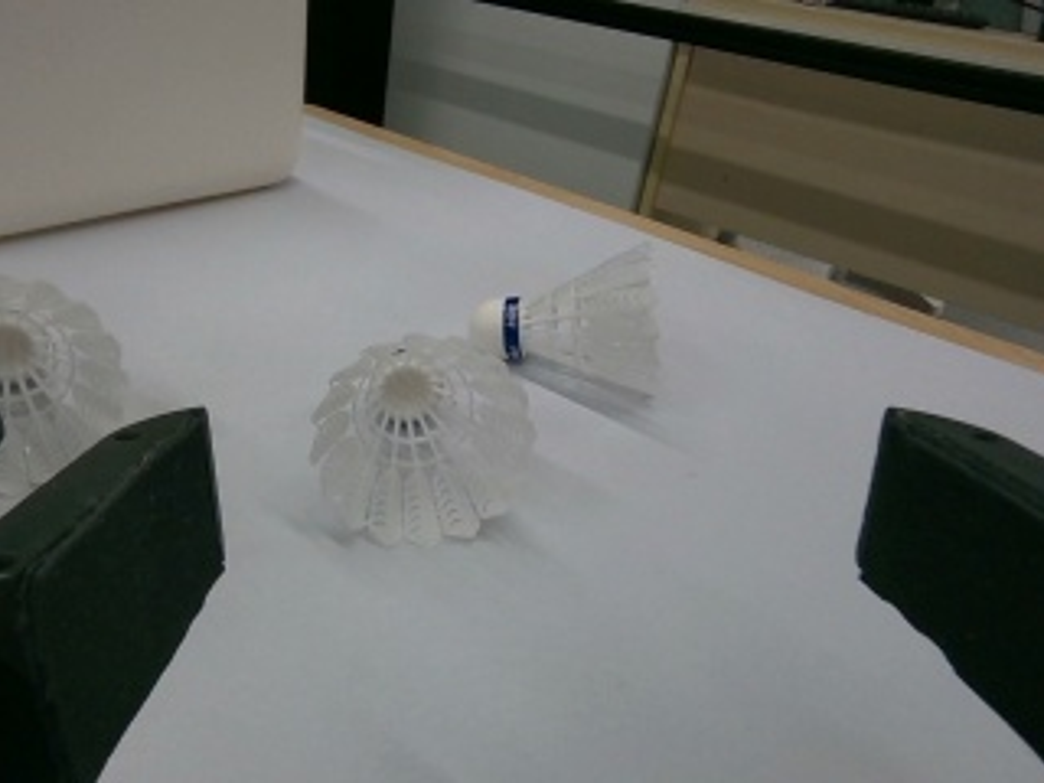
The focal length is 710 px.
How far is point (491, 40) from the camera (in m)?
1.608
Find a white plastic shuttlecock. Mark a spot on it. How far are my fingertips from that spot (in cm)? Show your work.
Where the fingertips would meet: pixel (531, 432), depth ≈ 11.2 cm
White plastic shuttlecock: pixel (422, 415), depth ≈ 21.6 cm
Forward = object depth − fingertip depth = 21.6 − 11.2 = 10.4 cm
Right of the fingertips ≈ -2.5 cm
Down from the fingertips ≈ 0.1 cm
Distance = √(forward² + right² + down²) = √(10.4² + (-2.5)² + 0.1²) = 10.7 cm
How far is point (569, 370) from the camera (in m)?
0.311
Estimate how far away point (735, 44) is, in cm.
104.3
